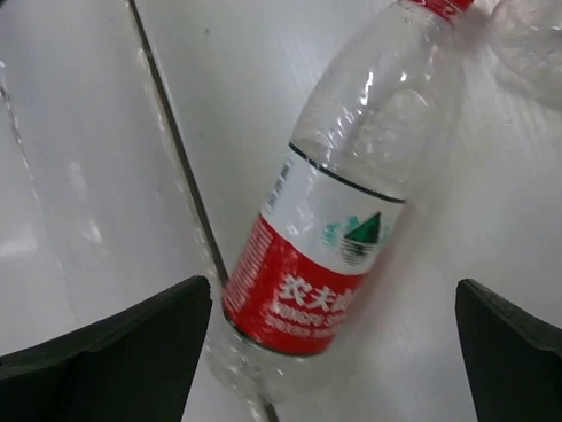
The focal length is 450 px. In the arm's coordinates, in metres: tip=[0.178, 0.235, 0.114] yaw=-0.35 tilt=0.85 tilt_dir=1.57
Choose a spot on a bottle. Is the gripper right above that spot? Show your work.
Bottle: pixel (369, 120)
Where the gripper would land: (408, 250)
Offset right in the image: about -0.006 m
Offset up in the image: about 0.063 m
Image right, in the arm's axes = (cos(yaw), sin(yaw)) = (cos(-0.35), sin(-0.35)) = (0.939, -0.343)
Image up, in the arm's axes = (-sin(yaw), cos(yaw)) = (0.343, 0.939)
Move = offset right * image right + offset up * image up = -0.006 * (0.939, -0.343) + 0.063 * (0.343, 0.939) = (0.016, 0.061) m
New position = tip + move = (0.178, 0.235) + (0.016, 0.061) = (0.194, 0.296) m
Length of the move = sqrt(0.016^2 + 0.061^2) = 0.063 m
Lined up (within 0.02 m)? 0.063 >= 0.02, so no
